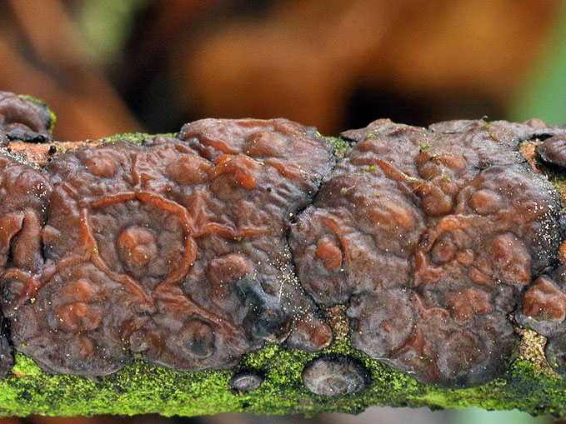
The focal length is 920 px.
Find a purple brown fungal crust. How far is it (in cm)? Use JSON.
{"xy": [171, 250], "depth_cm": 6.4}
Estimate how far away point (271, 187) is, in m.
0.065
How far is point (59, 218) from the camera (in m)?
0.064
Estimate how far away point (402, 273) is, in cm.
6.3
